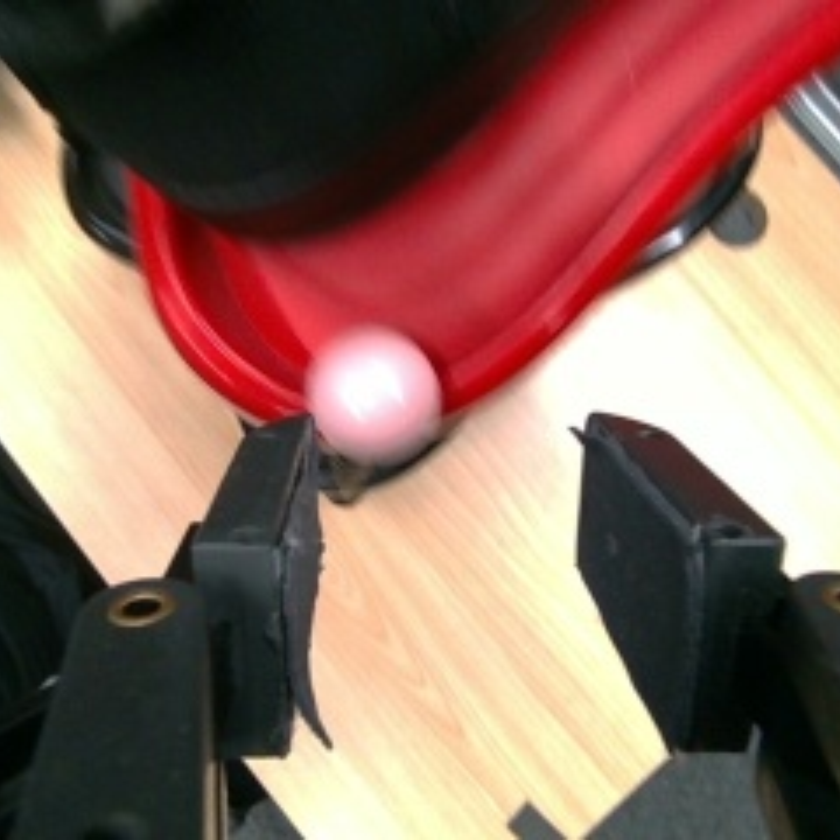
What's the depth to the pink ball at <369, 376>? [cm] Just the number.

17.2

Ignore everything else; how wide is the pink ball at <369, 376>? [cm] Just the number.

3.1

